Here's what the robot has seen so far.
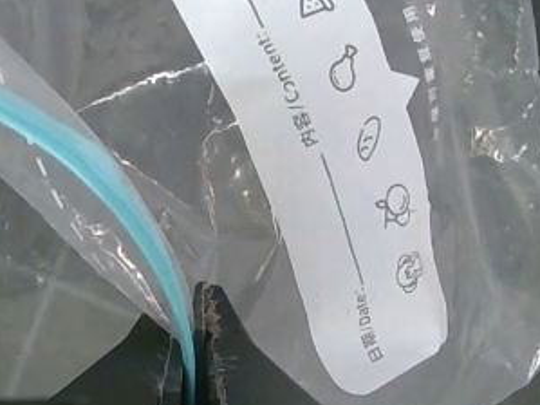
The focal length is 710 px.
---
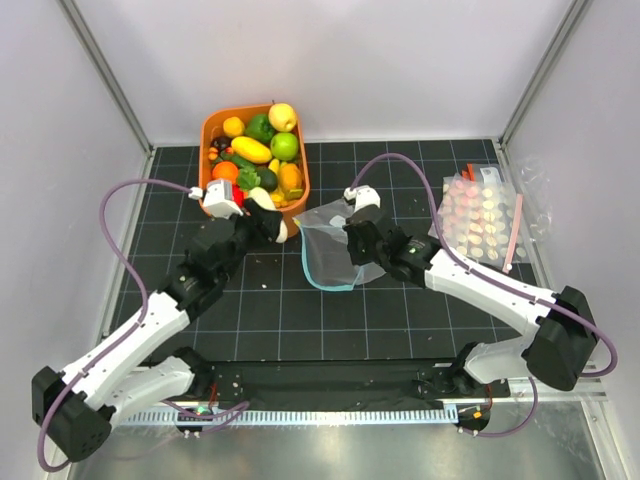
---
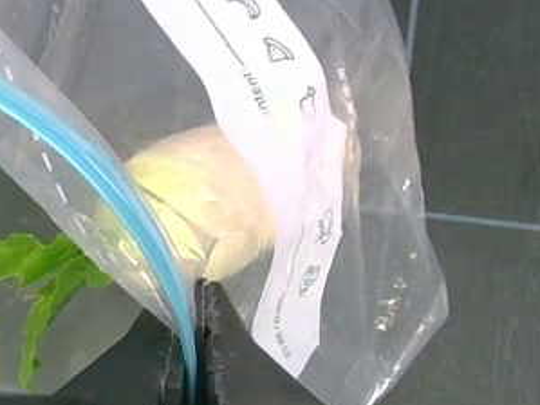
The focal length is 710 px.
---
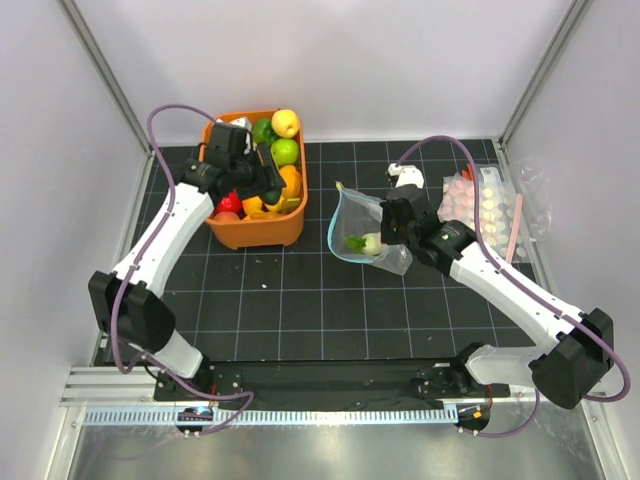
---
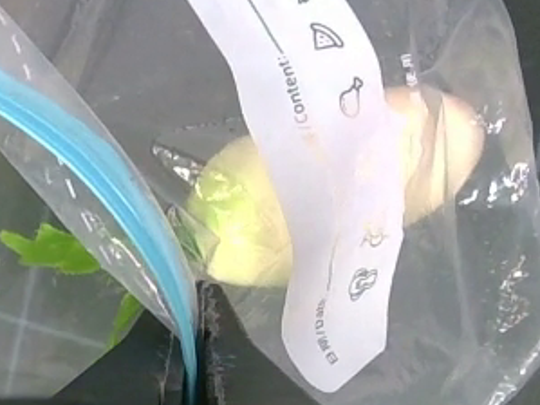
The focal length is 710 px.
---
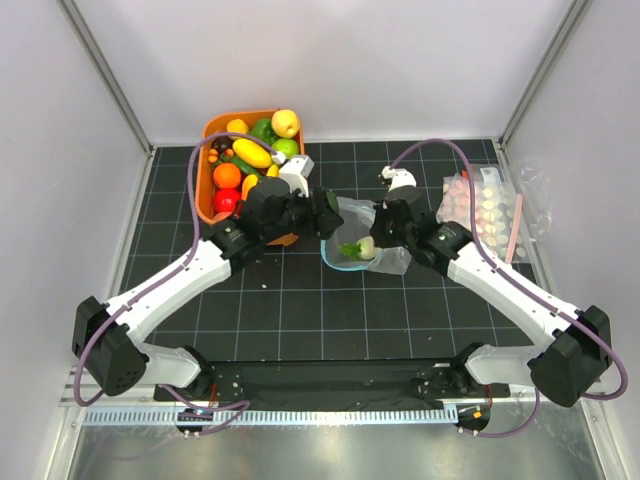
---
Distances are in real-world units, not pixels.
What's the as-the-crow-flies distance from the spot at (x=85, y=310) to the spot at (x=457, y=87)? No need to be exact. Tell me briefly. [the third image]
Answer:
Approximately 0.20 m.
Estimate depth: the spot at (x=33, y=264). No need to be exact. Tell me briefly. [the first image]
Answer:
Depth: 0.30 m.
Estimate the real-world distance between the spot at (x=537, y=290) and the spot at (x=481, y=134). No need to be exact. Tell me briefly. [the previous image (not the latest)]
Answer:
Somewhere around 0.07 m.
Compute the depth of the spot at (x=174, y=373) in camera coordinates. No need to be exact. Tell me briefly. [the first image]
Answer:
0.09 m or so.
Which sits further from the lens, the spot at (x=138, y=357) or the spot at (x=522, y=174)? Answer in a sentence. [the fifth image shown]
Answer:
It's the spot at (x=522, y=174).
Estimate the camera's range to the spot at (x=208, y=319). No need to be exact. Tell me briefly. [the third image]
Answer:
0.12 m from the camera.
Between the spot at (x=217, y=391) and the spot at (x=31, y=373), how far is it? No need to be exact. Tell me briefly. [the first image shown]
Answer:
Just about 0.24 m.
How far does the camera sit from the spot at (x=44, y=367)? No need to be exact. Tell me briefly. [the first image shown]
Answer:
Looks like 0.30 m.
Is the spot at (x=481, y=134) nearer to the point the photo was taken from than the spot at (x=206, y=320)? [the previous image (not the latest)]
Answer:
No.
